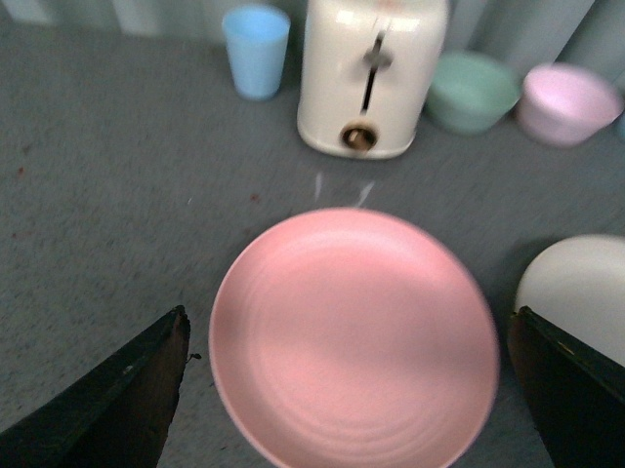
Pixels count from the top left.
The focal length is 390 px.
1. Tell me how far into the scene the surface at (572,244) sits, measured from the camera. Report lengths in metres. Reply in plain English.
It's roughly 0.363 meters from the lens.
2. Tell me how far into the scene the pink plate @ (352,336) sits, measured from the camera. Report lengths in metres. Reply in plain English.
It's roughly 0.327 meters from the lens.
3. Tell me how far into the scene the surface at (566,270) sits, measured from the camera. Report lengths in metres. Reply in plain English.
It's roughly 0.369 meters from the lens.
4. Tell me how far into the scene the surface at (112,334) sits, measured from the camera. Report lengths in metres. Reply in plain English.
It's roughly 0.312 meters from the lens.
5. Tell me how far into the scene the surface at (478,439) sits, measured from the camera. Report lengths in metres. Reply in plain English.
It's roughly 0.287 meters from the lens.
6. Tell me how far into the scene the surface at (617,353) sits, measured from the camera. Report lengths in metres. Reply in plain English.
It's roughly 0.337 meters from the lens.
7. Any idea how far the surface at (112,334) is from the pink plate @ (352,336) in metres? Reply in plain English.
About 0.195 meters apart.
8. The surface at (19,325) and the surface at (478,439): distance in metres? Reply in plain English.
~0.369 meters
